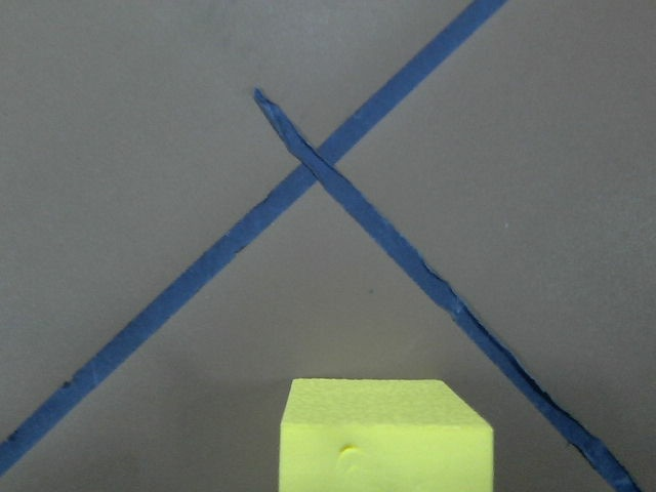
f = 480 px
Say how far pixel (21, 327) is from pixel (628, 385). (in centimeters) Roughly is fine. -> 25 centimeters
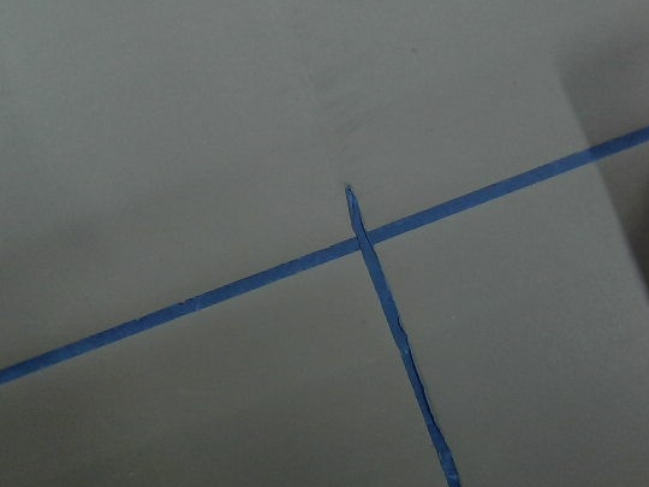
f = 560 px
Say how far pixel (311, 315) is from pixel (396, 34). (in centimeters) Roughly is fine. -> 20 centimeters
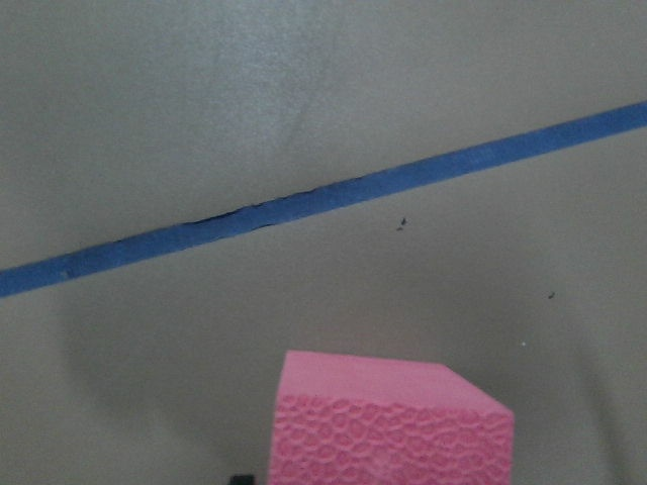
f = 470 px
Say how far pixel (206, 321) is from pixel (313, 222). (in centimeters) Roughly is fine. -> 5 centimeters
